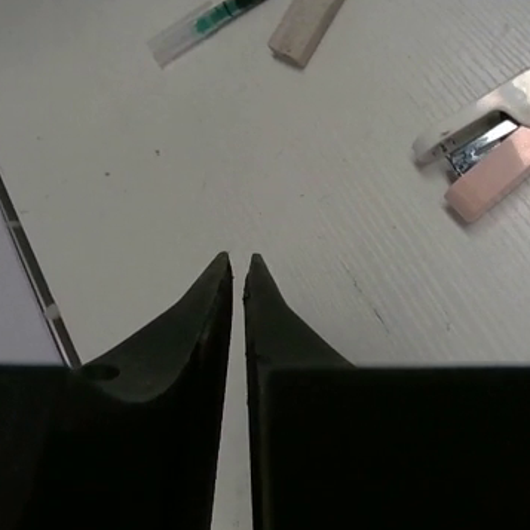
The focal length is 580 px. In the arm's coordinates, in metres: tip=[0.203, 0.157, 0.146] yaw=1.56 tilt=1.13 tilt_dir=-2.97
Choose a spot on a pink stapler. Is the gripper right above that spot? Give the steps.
Pink stapler: at (501, 143)
Where the gripper would land: (354, 294)
Gap right in the image ≈ 0.068 m
Gap up in the image ≈ 0.059 m
Image right, in the arm's axes = (cos(yaw), sin(yaw)) = (cos(1.56), sin(1.56)) = (0.011, 1.000)
Image up, in the arm's axes = (-sin(yaw), cos(yaw)) = (-1.000, 0.011)
Move = gap right × image right + gap up × image up = 0.068 × (0.011, 1.000) + 0.059 × (-1.000, 0.011) = (-0.058, 0.069) m
New position = tip + move = (0.203, 0.157) + (-0.058, 0.069) = (0.145, 0.226) m
Distance to move = √((-0.058)² + 0.069²) = 0.090 m
Lined up (within 0.02 m)? 0.090 ≥ 0.02, so no
